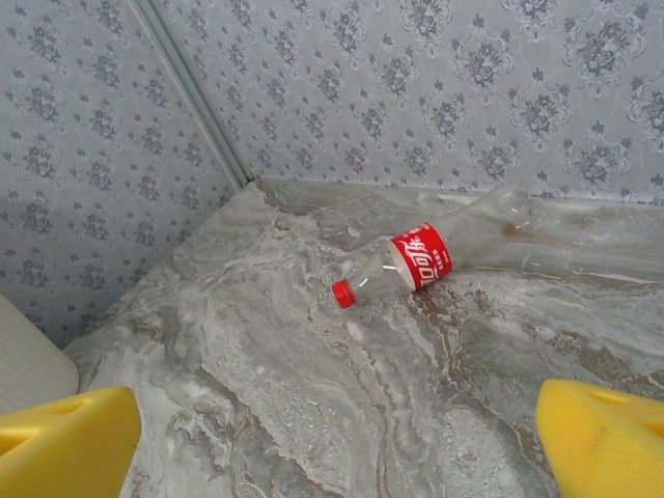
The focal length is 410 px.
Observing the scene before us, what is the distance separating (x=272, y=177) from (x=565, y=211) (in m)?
0.558

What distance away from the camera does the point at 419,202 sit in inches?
22.94

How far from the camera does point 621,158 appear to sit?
0.442 meters

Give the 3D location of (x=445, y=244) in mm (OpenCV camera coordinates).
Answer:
(117, -5, 424)

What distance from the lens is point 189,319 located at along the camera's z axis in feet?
1.848

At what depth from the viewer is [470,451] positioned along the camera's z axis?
313 millimetres

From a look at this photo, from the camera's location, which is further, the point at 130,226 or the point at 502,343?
the point at 130,226

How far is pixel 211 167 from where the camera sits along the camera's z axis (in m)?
0.845

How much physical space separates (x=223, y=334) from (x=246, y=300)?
5.7cm

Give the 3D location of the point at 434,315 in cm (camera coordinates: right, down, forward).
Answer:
(10.5, 6.9, 42.3)

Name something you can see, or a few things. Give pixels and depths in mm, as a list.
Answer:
- red-capped bottle (415, 257): 421 mm

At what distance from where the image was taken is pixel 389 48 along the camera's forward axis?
51.1 cm

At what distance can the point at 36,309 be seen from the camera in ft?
2.100

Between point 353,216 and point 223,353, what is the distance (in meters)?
0.271

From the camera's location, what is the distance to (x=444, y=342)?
0.395 m

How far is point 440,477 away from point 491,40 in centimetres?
43.2

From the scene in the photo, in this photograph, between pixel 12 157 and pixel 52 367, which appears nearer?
pixel 52 367

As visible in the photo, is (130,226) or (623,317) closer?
(623,317)
